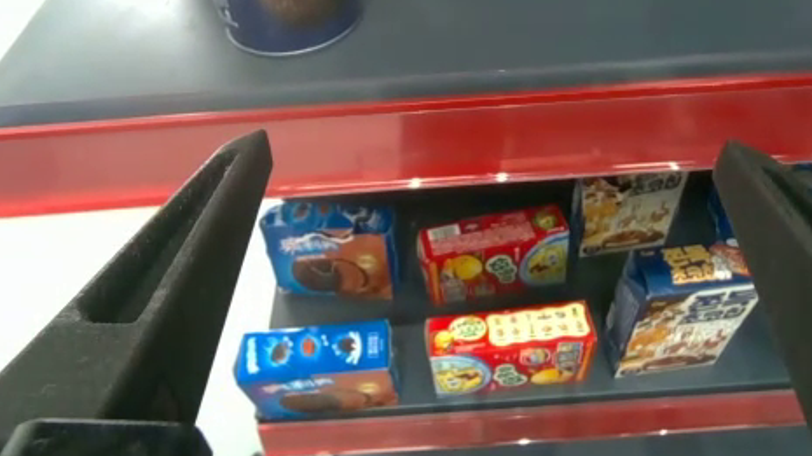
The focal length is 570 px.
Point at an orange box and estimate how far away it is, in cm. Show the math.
Pixel: (514, 348)
Edges: (430, 357), (597, 339)
Size in the image = √((597 − 430)² + (357 − 339)²) = 168 px
Real size ≈ 14.8 cm
Depth = focal length × real size ÷ size in the image = 570 × 14.8 ÷ 168 = 50.2 cm
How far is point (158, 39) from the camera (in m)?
0.260
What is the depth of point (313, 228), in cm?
54.4
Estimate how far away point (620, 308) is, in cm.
52.3
